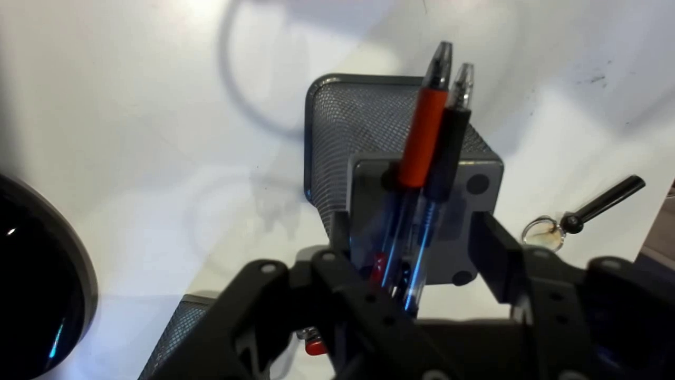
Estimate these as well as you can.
what is distance of the white tabletop at column 132, row 116 to the camera
(in centimetres) Round it.
Answer:
24
Of the spot at column 182, row 217 and the spot at column 555, row 212, which lies nearer to the camera?
Answer:
spot at column 182, row 217
Estimate the distance that separates the white tabletop at column 132, row 116 and the spot at column 235, row 176. (in centimetres) Round it.
Answer:
7
Judge whether the spot at column 520, row 250 lies more than 30 centimetres away from the camera.
Answer:
Nope.
At what distance from the camera does the spot at column 511, row 283 appear in centimetres? Round it.
Answer:
13
Depth to the spot at column 235, row 176, please. (in centimetres) Round it.
Answer:
27
Which object, the spot at column 122, row 286 or the spot at column 117, row 119, has more distance to the camera?
Answer:
spot at column 122, row 286
What is the true 3D distance from the spot at column 122, row 286 to the spot at column 117, row 119 in centimetres? Round it.
Answer:
13
